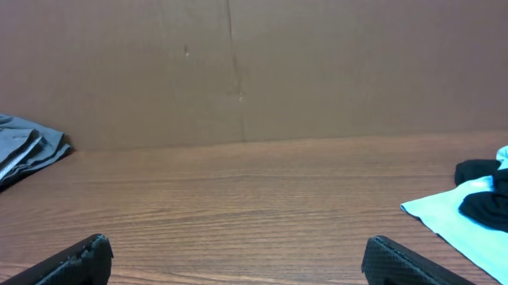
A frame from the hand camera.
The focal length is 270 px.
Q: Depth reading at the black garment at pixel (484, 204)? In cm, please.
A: approximately 32.7 centimetres
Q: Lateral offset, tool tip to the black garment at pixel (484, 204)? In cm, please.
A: 29.9 centimetres to the right
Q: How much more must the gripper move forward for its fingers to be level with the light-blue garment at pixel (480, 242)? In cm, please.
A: approximately 16.1 centimetres
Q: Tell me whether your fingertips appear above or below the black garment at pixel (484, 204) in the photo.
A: below
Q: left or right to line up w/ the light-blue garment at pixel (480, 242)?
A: right
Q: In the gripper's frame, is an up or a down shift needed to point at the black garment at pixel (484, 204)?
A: down
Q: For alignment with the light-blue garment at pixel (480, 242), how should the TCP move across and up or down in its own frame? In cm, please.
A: 27.0 centimetres to the right, then 14.8 centimetres down
